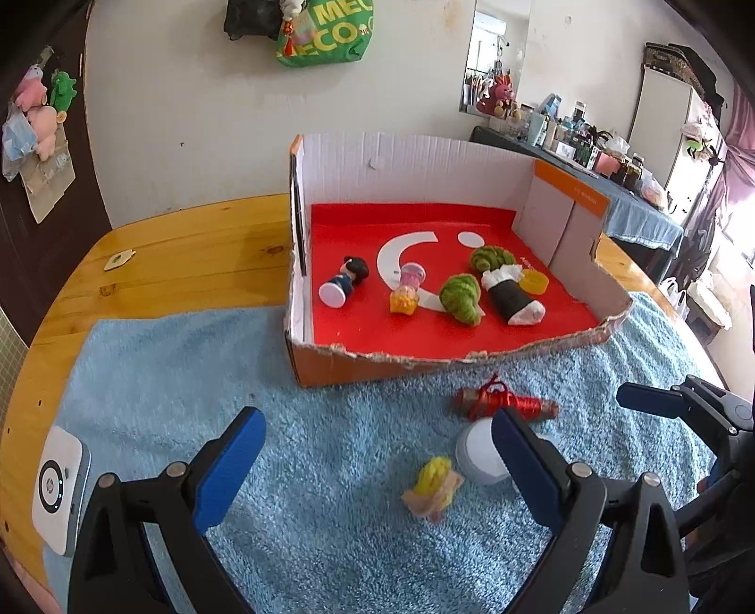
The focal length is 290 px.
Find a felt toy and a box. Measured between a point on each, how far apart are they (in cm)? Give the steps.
Felt toy: at (460, 293), depth ≈ 20.4 cm
Box: at (394, 177), depth ≈ 28.3 cm
Offset in the image plane ≈ 14.3 cm
Depth offset = 28.3 - 20.4 = 7.9 cm
Total distance = sqrt(offset in the image plane^2 + depth offset^2) = sqrt(14.3^2 + 7.9^2) = 16.3 cm
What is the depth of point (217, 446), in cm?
7.8
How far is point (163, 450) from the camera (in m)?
0.130
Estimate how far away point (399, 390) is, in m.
0.177
